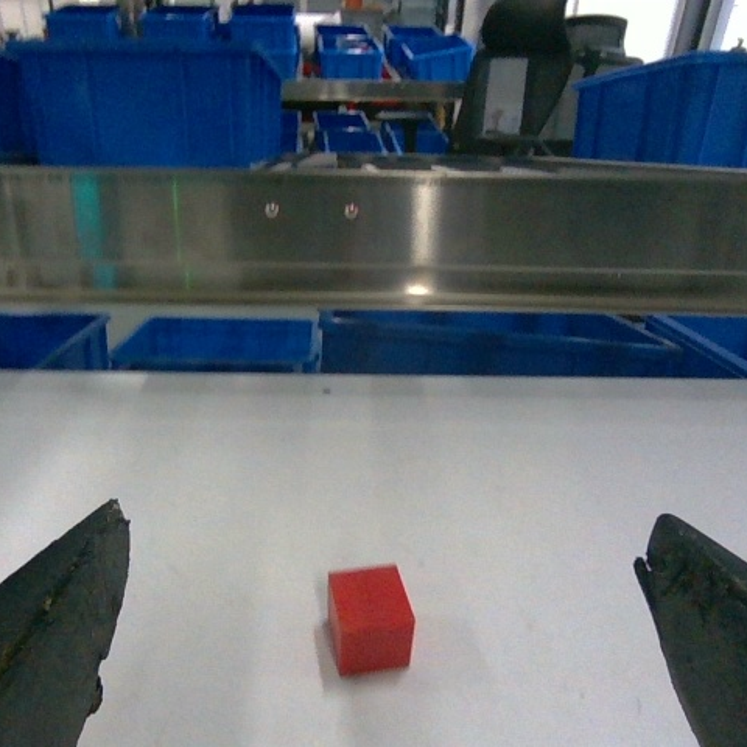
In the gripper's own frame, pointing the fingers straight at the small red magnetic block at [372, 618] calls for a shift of 0.009 m right and 0.164 m down.
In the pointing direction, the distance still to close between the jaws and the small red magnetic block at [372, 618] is 0.117 m.
